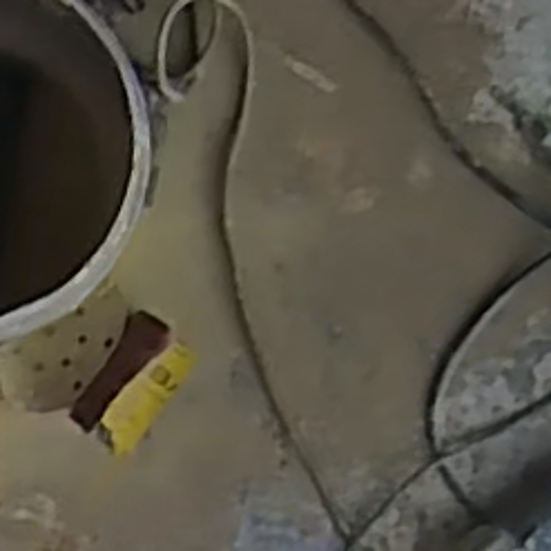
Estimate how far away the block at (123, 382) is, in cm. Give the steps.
Opposite edges: (162, 319), (86, 432)
Actual size ≈ 11.4 cm
Size in pixels = √((162 - 86)² + (432 - 319)²) = 136 px
Focal length ≈ 1290 px
Distance from the camera = focal length · actual size / size in pixels = 1290 · 11.4 / 136 = 108.1 cm
